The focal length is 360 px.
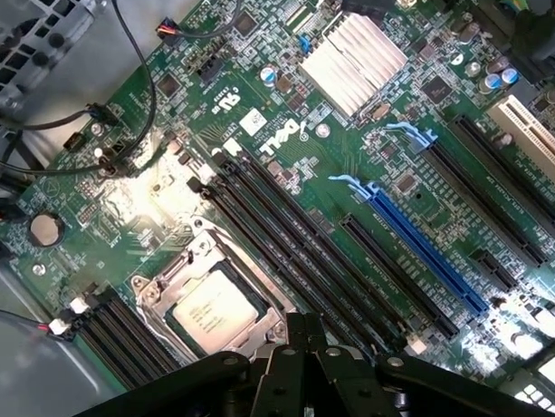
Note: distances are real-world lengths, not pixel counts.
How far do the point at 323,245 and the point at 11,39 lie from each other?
222 mm

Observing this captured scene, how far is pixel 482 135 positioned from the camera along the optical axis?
18.7 centimetres

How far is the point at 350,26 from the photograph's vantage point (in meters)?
0.192

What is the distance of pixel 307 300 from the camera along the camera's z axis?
0.675 feet

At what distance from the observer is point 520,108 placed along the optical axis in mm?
181

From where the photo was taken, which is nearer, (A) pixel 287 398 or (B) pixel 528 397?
(A) pixel 287 398

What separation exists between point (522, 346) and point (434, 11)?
194mm

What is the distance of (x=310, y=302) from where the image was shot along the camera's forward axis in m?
0.206

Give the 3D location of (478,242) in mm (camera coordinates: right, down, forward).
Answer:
(113, 19, 200)

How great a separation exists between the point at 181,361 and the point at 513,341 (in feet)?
0.646

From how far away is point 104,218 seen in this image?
0.224 meters

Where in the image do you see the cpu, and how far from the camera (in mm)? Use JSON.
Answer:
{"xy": [212, 311], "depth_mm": 210}

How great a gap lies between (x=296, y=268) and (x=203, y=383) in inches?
4.80

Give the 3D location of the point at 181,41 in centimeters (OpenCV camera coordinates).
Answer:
(-5.7, -10.0, 21.3)

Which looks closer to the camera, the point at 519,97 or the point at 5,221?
the point at 519,97

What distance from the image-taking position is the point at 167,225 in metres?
0.219

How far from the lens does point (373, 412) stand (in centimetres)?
7.5
